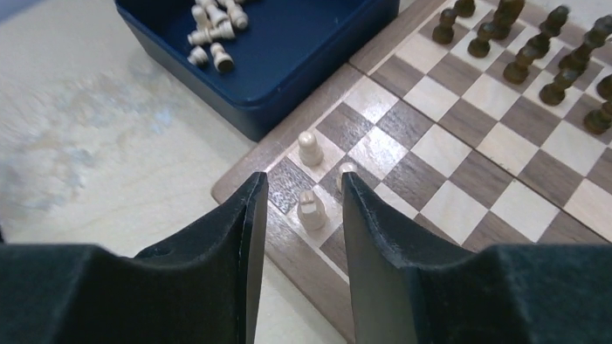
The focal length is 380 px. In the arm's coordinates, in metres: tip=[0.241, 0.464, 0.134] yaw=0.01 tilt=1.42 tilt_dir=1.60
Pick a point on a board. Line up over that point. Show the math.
Board: at (482, 160)
Going straight down, the gripper lands at: (324, 245)
Offset right in the picture: about 0.105 m
Offset up in the picture: about 0.052 m
Picture right, in the arm's axes = (cos(yaw), sin(yaw)) = (cos(0.01), sin(0.01)) = (1.000, 0.010)
Picture up, in the arm's axes = (-sin(yaw), cos(yaw)) = (-0.010, 1.000)
Move = offset right * picture right + offset up * picture up = 0.105 * (1.000, 0.010) + 0.052 * (-0.010, 1.000) = (0.104, 0.053) m
New position = tip + move = (0.241, 0.464) + (0.104, 0.053) = (0.345, 0.517) m
Distance to move = sqrt(0.104^2 + 0.053^2) = 0.117 m
Lined up before moving (within 0.02 m)? 0.117 >= 0.02, so no
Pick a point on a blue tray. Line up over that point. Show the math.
Blue tray: at (327, 3)
Going straight down, the gripper lands at: (324, 245)
Offset right in the picture: about 0.006 m
Offset up in the picture: about 0.233 m
Picture right, in the arm's axes = (cos(yaw), sin(yaw)) = (cos(0.01), sin(0.01)) = (1.000, 0.010)
Picture up, in the arm's axes = (-sin(yaw), cos(yaw)) = (-0.010, 1.000)
Move = offset right * picture right + offset up * picture up = 0.006 * (1.000, 0.010) + 0.233 * (-0.010, 1.000) = (0.004, 0.233) m
New position = tip + move = (0.241, 0.464) + (0.004, 0.233) = (0.245, 0.697) m
Distance to move = sqrt(0.004^2 + 0.233^2) = 0.233 m
Lined up before moving (within 0.02 m)? 0.233 >= 0.02, so no
